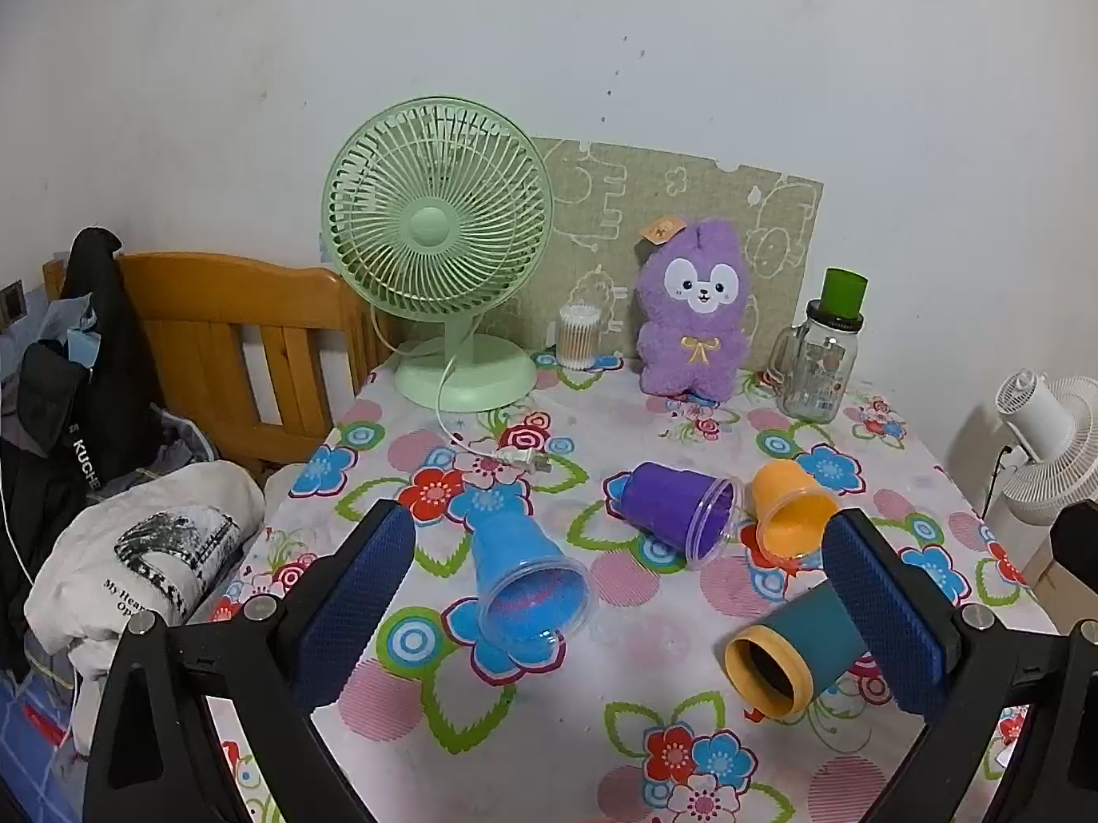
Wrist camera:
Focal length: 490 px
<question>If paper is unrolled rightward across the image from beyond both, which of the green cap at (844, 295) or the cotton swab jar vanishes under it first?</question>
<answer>the cotton swab jar</answer>
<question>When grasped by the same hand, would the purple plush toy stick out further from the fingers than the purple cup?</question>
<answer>yes</answer>
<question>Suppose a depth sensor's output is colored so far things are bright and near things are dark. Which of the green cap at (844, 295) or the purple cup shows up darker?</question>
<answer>the purple cup</answer>
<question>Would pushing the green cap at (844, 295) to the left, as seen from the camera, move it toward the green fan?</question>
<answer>yes</answer>
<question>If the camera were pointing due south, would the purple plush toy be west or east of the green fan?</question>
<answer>west</answer>
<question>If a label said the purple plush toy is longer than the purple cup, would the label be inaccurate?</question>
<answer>no</answer>
